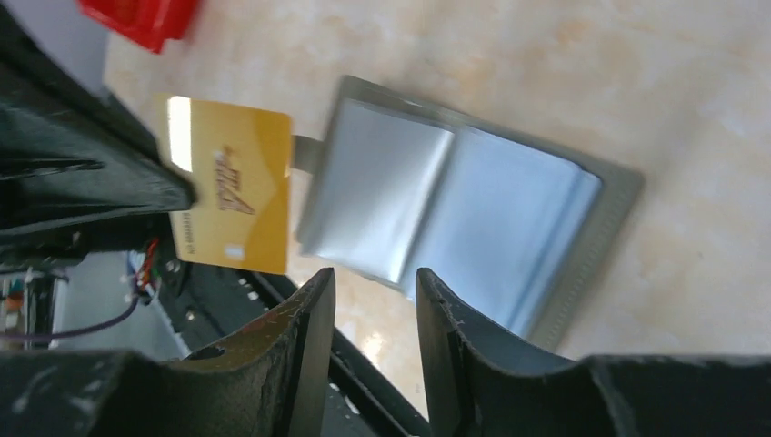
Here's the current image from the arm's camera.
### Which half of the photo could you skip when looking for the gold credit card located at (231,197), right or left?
right

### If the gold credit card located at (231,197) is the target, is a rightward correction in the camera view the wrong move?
yes

